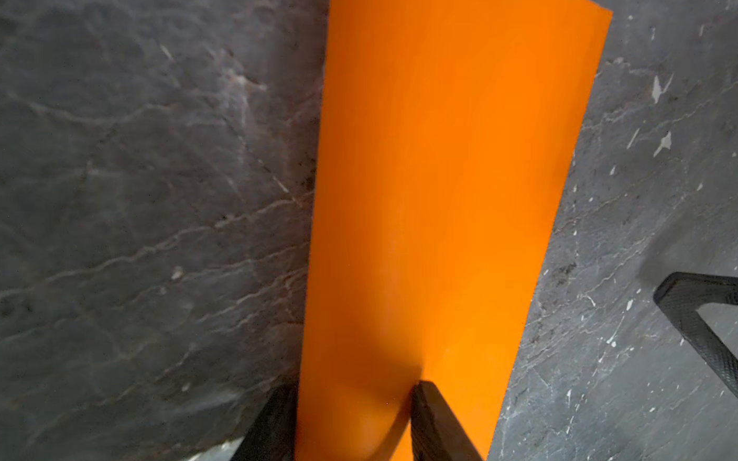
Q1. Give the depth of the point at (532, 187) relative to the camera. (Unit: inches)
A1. 4.1 in.

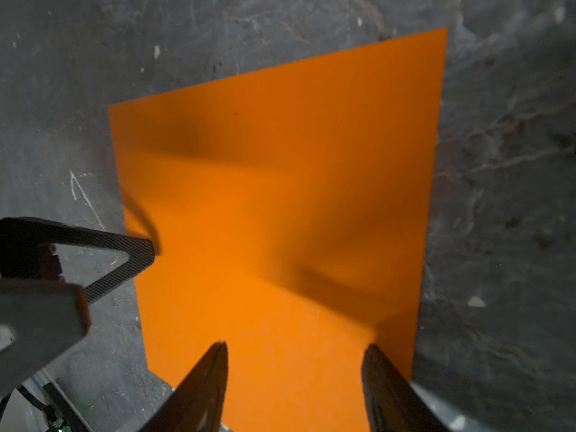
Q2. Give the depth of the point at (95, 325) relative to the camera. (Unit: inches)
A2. 10.0 in.

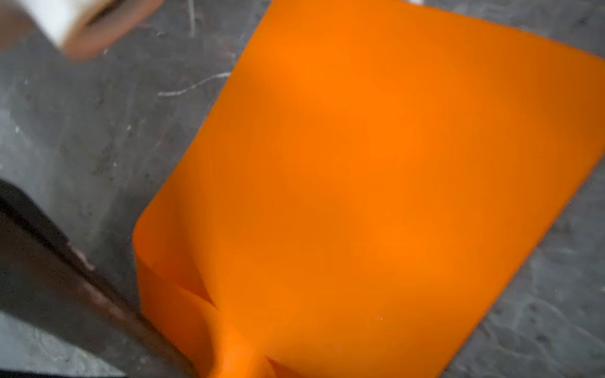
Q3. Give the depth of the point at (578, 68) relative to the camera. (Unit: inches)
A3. 3.6 in.

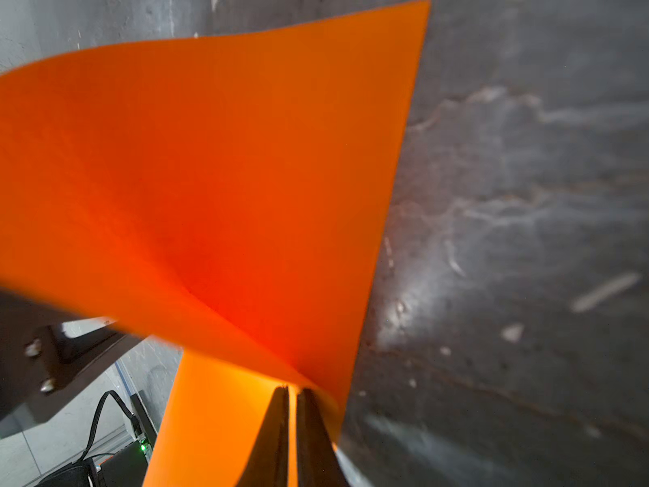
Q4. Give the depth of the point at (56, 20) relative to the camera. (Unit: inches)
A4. 9.1 in.

